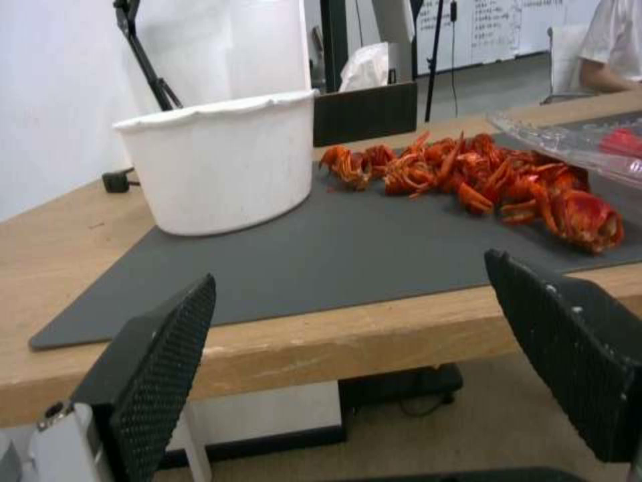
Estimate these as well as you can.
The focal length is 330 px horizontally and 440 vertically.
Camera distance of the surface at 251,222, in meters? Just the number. 0.341
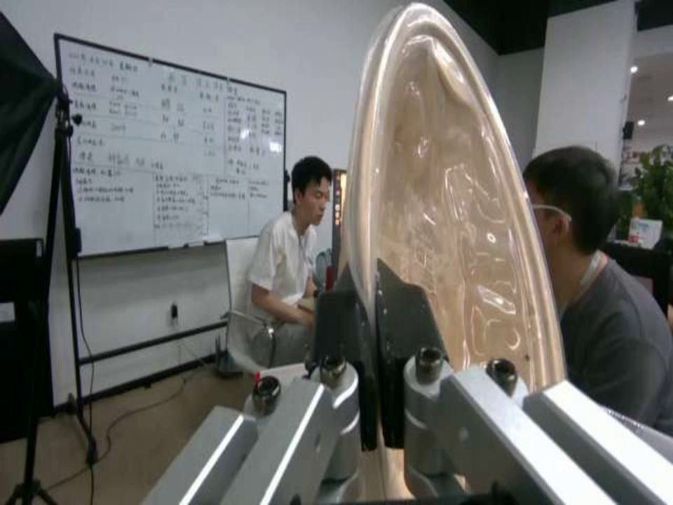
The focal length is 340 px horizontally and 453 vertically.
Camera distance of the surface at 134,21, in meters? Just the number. 1.992
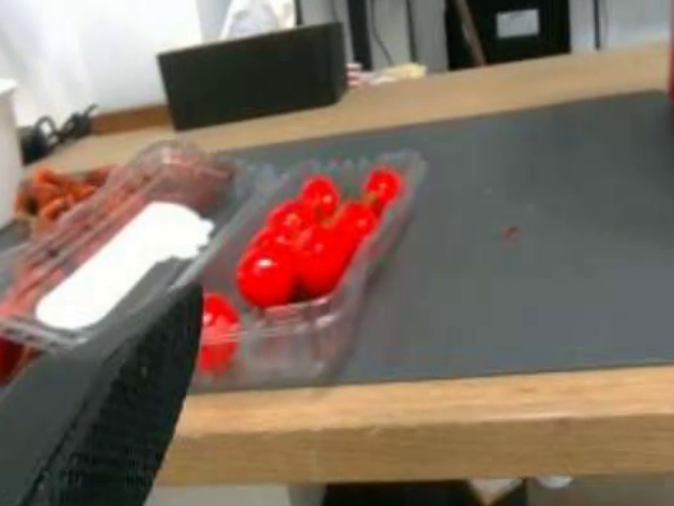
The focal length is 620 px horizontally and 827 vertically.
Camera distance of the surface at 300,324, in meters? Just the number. 0.267
